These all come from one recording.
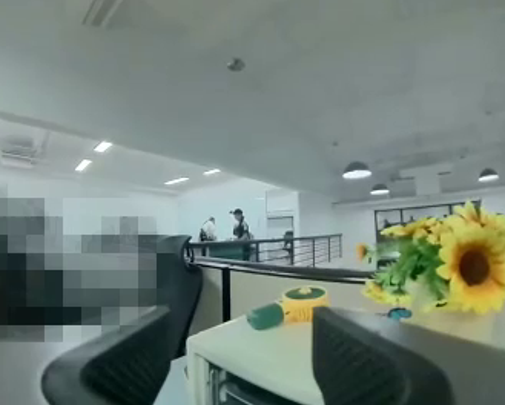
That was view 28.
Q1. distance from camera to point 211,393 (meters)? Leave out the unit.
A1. 0.28

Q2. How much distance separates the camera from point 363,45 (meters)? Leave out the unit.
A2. 2.53

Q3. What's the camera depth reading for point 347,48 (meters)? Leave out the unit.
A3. 2.61

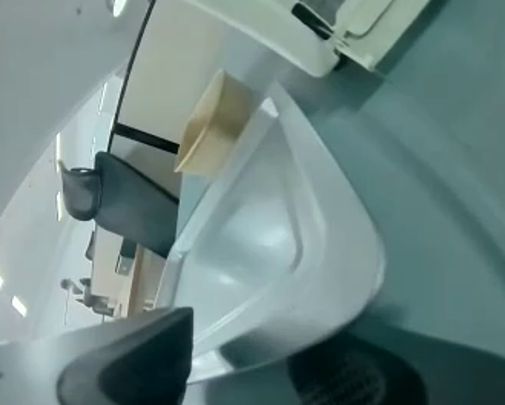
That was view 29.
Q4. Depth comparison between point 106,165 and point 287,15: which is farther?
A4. point 106,165

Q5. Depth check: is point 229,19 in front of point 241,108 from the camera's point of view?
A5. yes

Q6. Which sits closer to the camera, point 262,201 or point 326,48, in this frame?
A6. point 326,48

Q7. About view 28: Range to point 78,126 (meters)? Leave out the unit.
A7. 1.88

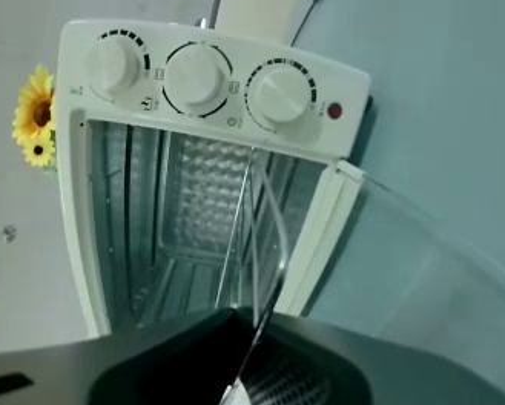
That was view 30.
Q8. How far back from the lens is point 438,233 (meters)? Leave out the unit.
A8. 0.11

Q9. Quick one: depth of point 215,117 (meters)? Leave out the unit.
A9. 0.16

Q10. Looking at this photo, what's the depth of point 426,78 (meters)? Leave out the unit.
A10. 0.13

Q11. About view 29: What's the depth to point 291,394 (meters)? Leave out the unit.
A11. 0.11

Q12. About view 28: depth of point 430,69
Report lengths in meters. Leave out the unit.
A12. 2.73

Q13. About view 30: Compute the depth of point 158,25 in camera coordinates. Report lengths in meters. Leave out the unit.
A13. 0.13

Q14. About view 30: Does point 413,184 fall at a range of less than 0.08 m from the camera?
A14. no

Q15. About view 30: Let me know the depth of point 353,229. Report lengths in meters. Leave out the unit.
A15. 0.19

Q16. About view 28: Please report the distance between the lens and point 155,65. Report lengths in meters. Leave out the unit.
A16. 2.45

